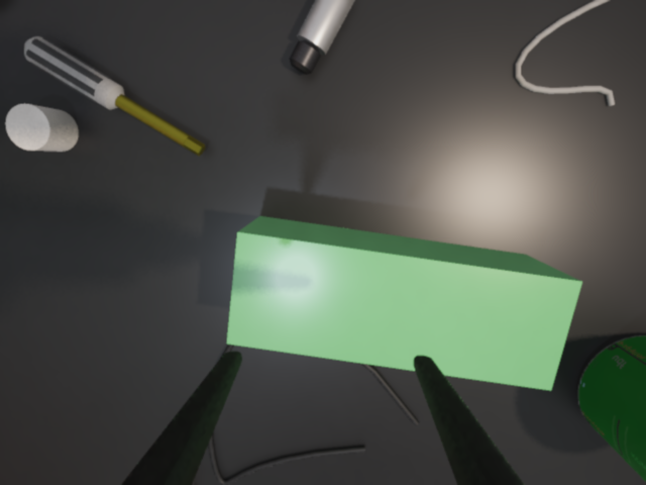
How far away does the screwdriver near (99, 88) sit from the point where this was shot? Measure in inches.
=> 8.5in from the camera.
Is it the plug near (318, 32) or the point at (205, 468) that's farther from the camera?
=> Probably the point at (205, 468).
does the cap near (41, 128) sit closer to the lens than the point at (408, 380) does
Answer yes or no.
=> Yes.
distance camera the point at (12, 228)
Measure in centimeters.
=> About 24.9cm.
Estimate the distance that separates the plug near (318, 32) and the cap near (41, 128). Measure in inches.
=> Straight line: 6.2in.
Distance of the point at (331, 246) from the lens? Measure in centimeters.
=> That's 18.6cm.
